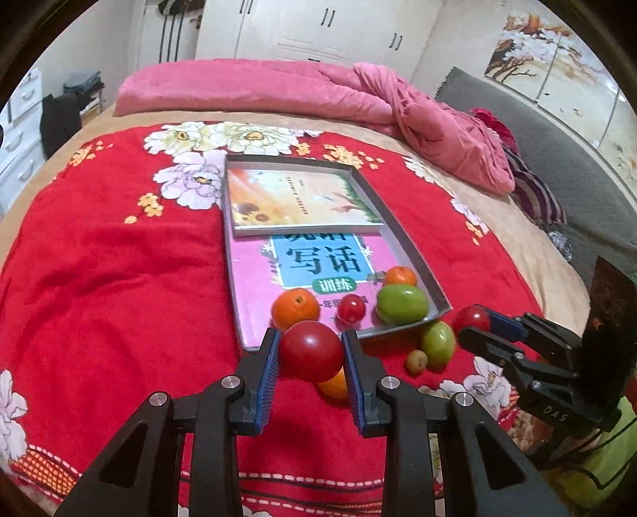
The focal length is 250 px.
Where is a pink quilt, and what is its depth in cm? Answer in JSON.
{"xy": [195, 79], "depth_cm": 48.3}
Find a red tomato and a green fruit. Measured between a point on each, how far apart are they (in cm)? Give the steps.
Red tomato: pixel (310, 350), depth ≈ 10.1 cm
Green fruit: pixel (401, 304), depth ≈ 21.7 cm
Gap across the image ≈ 8.3 cm
Depth gap = 21.7 - 10.1 = 11.6 cm
Distance = sqrt(gap across the image^2 + depth gap^2) = sqrt(8.3^2 + 11.6^2) = 14.3 cm
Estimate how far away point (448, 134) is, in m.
0.559
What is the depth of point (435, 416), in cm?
6.3
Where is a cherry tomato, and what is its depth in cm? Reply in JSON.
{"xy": [472, 316], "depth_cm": 15.0}
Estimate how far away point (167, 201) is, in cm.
25.8
